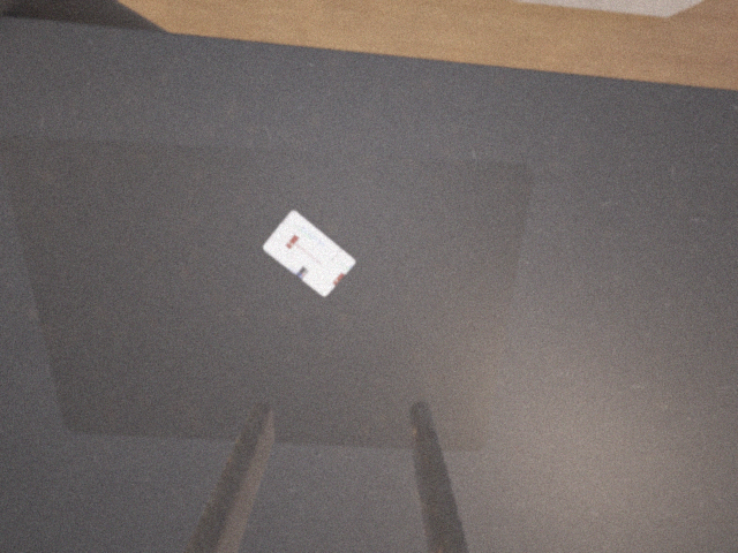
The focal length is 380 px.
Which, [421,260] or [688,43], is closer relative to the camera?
[421,260]

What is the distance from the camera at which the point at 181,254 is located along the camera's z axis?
1.356 ft

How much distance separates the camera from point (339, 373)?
18.04 inches

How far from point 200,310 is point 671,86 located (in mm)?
534

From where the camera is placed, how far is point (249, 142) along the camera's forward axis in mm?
378

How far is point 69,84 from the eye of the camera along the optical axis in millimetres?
363

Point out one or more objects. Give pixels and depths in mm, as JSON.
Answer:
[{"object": "card", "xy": [308, 254], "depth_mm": 411}]

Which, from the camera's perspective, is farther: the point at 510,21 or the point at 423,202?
the point at 510,21

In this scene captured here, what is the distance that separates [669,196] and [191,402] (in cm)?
58.8

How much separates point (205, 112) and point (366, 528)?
1.851 ft

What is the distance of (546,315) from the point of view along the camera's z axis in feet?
1.420

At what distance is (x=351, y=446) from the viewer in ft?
1.612

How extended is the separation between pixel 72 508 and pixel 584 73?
1.396m

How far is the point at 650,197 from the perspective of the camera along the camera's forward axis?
39.2cm

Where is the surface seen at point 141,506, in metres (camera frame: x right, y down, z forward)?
(-0.316, 0.319, 0.526)

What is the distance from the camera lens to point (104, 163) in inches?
15.14

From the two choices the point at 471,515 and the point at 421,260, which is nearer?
the point at 421,260

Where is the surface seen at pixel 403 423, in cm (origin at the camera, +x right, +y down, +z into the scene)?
(4.3, 18.6, 48.0)
